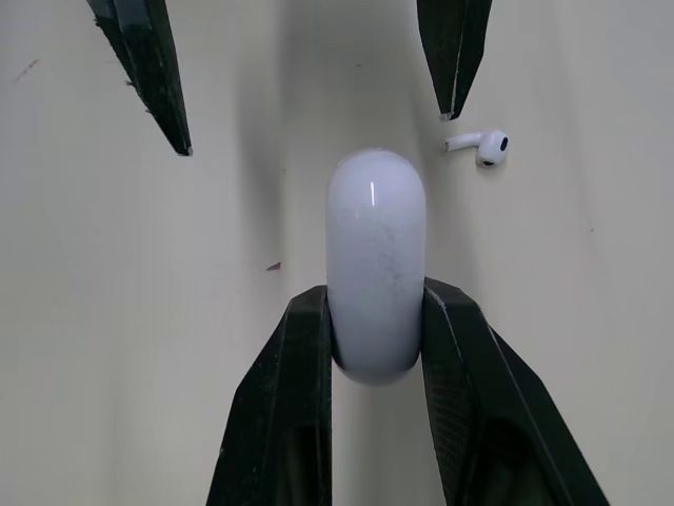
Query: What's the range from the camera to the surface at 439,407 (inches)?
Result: 2.9
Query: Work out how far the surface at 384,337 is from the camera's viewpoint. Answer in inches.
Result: 3.2
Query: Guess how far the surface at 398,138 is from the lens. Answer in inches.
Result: 7.9
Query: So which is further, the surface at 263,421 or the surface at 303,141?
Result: surface at 303,141
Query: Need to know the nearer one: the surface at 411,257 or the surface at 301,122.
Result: surface at 411,257
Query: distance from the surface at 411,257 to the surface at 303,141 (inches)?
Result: 5.3
